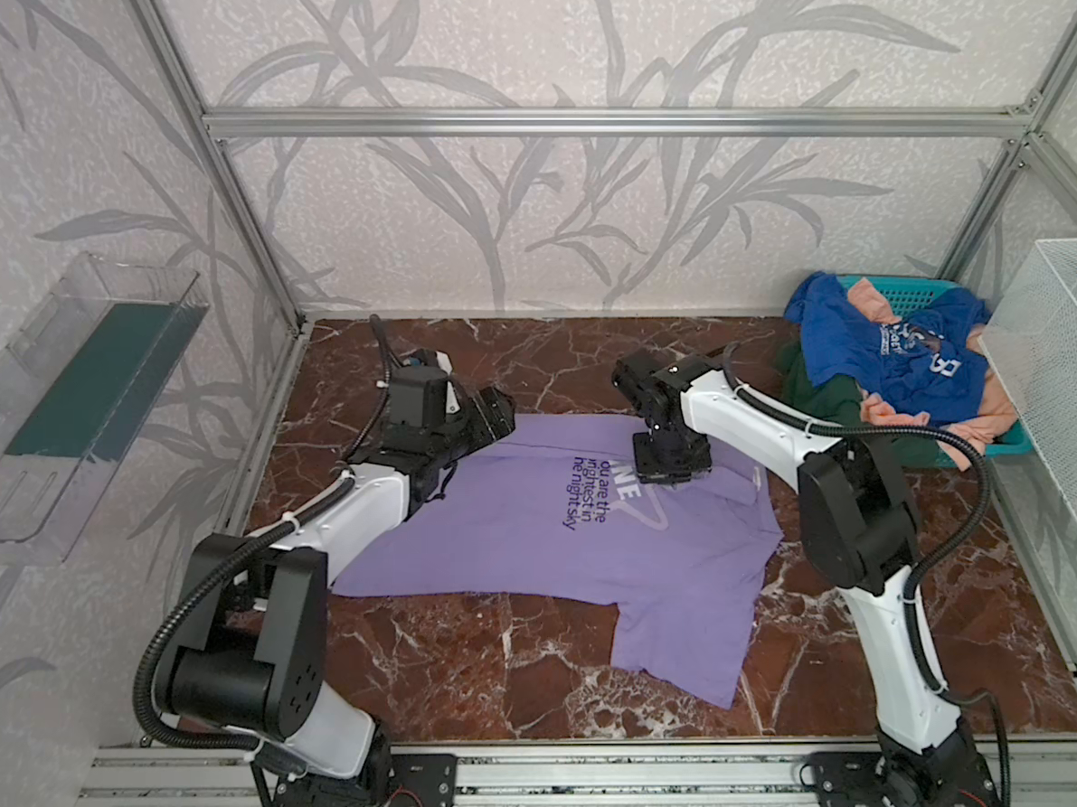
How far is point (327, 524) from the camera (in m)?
0.536
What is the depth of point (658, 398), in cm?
75.0
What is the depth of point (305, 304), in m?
1.254
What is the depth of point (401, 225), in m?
1.131
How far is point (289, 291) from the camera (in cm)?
122.1
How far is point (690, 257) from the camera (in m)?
1.199
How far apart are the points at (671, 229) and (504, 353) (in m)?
0.366
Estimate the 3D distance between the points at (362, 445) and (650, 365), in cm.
35.7
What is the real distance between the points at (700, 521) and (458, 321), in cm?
57.3
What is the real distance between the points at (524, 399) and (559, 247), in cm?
27.9
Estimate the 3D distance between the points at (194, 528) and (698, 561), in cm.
73.9
